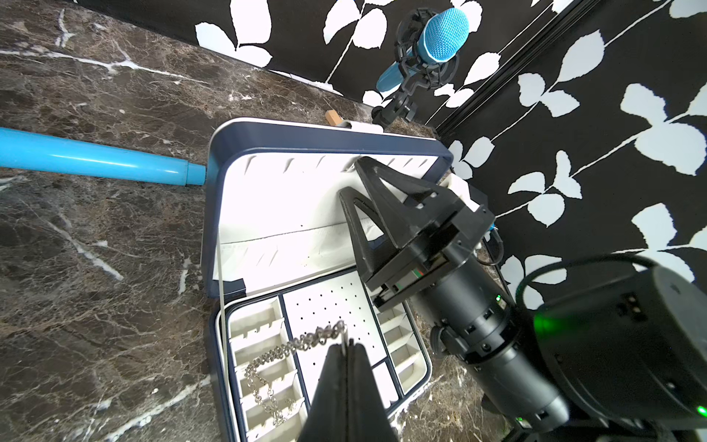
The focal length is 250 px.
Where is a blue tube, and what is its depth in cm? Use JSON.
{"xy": [165, 168], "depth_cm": 29.6}
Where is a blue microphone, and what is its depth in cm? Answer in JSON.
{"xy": [445, 32], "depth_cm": 28.0}
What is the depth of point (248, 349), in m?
0.22
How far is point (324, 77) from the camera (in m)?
0.59
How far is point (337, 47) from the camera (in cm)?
54.0
